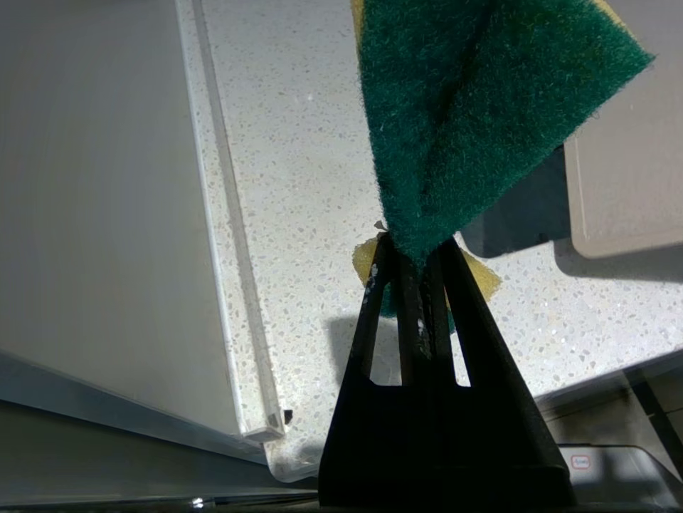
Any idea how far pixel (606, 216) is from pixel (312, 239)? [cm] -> Around 20.1 cm, point to point.
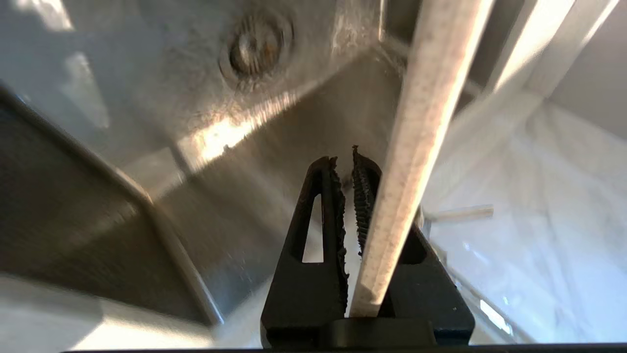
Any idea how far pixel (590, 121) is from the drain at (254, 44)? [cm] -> Around 59.6 cm, point to point.
